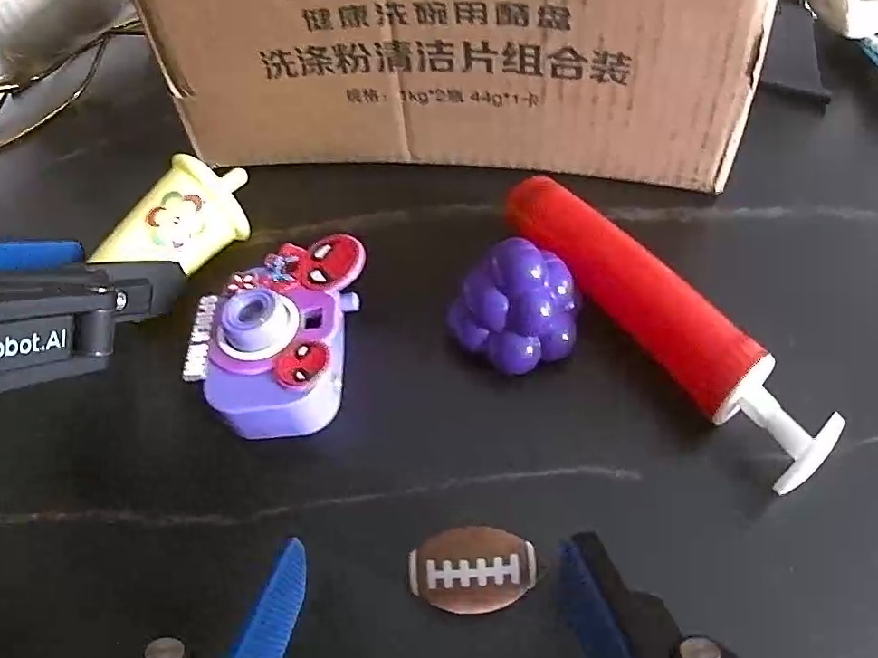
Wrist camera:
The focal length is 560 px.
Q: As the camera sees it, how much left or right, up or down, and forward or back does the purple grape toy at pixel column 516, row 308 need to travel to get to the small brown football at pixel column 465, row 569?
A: Left: 15 mm, then down: 61 mm, then back: 32 mm
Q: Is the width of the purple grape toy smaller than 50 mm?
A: Yes
